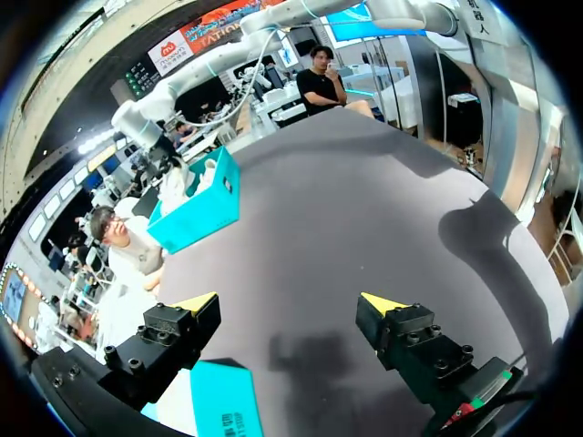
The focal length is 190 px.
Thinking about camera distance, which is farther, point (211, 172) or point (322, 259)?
point (211, 172)

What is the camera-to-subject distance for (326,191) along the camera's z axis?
49.4 cm

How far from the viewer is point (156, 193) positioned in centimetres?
175.0

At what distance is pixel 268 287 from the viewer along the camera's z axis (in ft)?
1.21

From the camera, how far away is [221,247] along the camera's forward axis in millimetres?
509

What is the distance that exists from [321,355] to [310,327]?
0.175 ft

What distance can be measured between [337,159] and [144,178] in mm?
5832

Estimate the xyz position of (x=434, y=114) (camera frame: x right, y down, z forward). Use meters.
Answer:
(1.507, -1.137, 1.341)

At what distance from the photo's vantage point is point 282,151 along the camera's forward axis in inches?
30.54

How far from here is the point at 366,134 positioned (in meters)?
0.62

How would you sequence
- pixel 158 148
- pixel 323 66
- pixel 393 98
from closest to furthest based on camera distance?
pixel 158 148, pixel 323 66, pixel 393 98

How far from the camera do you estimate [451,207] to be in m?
0.30

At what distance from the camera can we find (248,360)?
271 mm

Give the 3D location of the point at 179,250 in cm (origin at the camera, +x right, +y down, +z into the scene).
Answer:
(-38.0, 9.6, 58.7)

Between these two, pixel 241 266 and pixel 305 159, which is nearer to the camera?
pixel 241 266

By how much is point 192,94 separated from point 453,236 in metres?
6.65

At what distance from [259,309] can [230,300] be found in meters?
0.08

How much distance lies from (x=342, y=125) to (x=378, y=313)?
0.85m

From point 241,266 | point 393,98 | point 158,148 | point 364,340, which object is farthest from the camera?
point 393,98

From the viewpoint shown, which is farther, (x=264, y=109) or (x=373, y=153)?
(x=264, y=109)

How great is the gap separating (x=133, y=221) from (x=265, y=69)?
10.764 ft

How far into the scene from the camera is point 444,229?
0.28 m

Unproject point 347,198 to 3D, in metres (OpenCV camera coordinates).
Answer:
(0.138, -0.058, 0.445)
